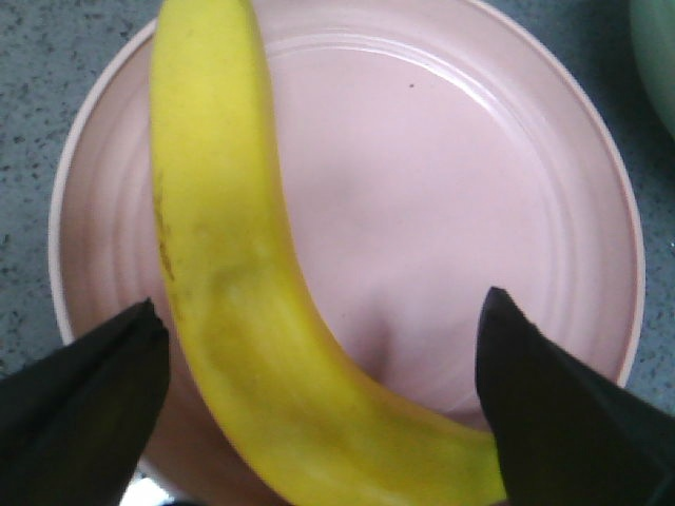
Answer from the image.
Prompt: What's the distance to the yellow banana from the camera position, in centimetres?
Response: 11.9cm

